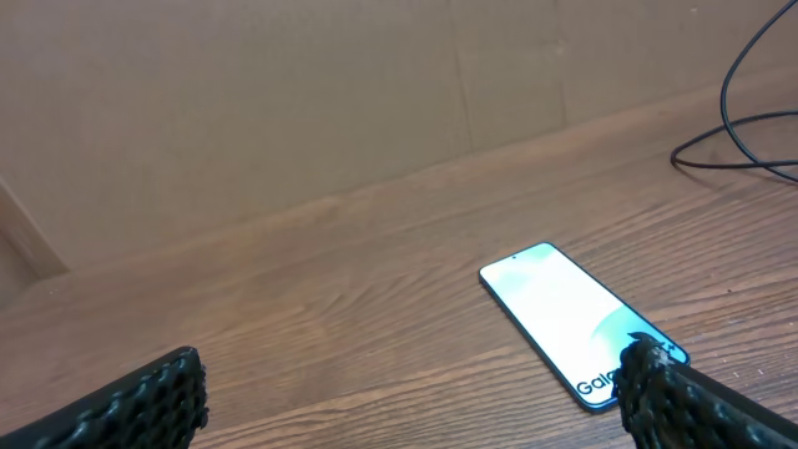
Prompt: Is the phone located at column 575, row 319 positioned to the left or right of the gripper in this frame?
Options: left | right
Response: right

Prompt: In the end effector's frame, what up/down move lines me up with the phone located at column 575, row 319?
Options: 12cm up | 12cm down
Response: 12cm down

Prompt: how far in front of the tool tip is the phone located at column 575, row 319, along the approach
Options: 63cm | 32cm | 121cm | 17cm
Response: 17cm

